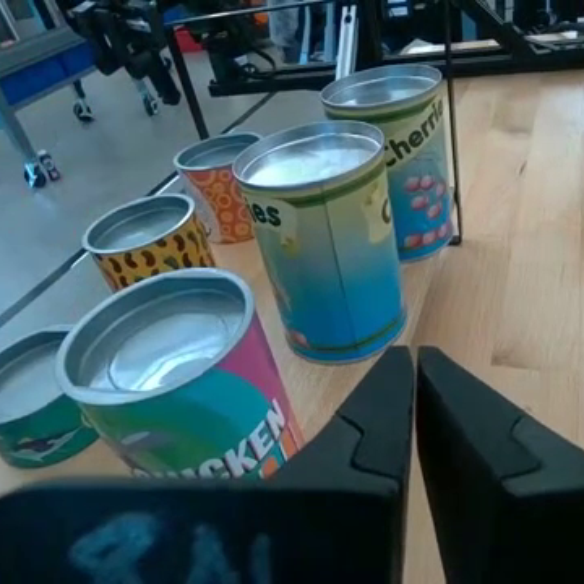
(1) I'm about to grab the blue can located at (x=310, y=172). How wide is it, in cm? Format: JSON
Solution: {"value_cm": 6}
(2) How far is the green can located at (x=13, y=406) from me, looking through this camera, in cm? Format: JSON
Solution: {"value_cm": 24}
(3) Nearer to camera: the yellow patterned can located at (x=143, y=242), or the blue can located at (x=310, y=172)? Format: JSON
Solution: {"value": "blue can"}
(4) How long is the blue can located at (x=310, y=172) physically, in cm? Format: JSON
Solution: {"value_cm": 12}
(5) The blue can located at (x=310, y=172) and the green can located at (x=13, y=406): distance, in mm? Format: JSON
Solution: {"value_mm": 178}
